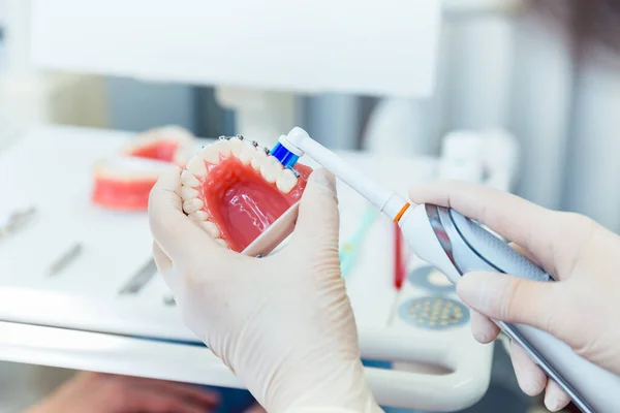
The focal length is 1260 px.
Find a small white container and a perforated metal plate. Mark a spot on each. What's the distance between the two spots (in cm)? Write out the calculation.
Small white container: at (462, 156), depth ≈ 104.8 cm
Perforated metal plate: at (434, 313), depth ≈ 87.2 cm
Difference across the image ≈ 12.3 cm
Depth difference = 104.8 − 87.2 = 17.6 cm
Straight-line distance = √(difference across the image² + depth difference²) = √(12.3² + 17.6²) = 21.5 cm
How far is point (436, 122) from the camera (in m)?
1.276
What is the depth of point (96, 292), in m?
0.889
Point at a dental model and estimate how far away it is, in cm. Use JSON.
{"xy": [242, 193], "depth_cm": 77.3}
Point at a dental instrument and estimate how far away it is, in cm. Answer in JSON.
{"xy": [399, 258], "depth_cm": 92.5}
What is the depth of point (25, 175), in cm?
109.2
